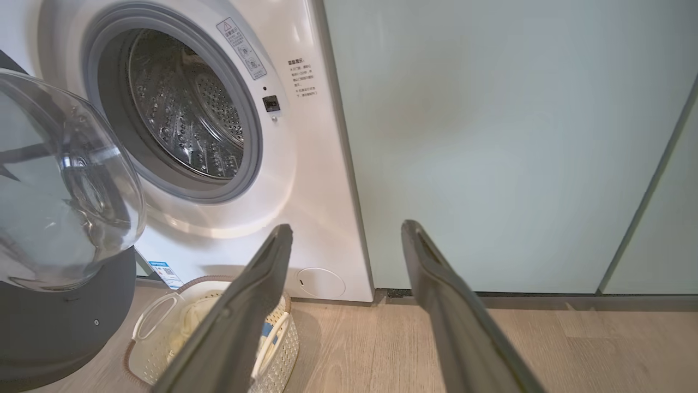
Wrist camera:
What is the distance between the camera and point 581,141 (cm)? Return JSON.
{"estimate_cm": 32.9}
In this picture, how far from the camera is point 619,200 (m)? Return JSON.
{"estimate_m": 0.363}
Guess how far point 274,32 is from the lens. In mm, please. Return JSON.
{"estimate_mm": 319}
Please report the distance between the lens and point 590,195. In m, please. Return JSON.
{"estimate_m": 0.366}
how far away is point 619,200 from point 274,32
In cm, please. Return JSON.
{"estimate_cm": 52.0}
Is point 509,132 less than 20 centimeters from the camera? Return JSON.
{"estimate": false}
